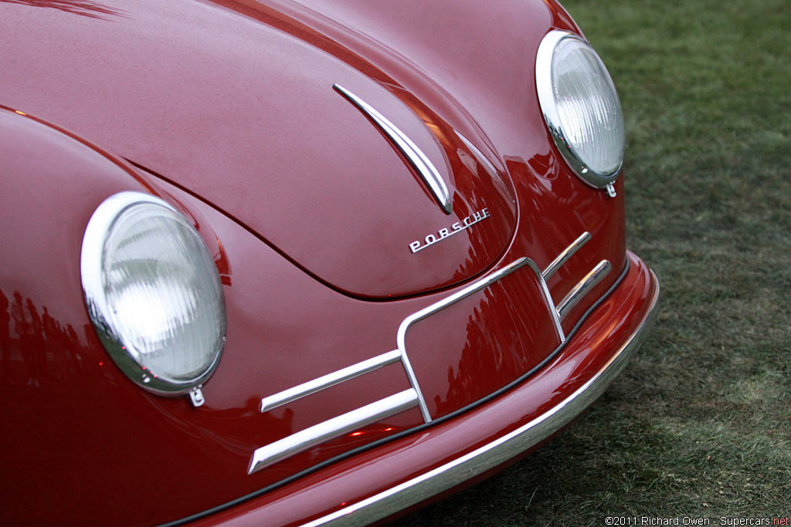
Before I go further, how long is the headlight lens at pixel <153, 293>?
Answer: Around 18.6 cm, longest side.
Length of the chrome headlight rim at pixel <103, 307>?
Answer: About 17.8 cm, I think.
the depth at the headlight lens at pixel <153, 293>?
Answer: Maybe 103.5 cm.
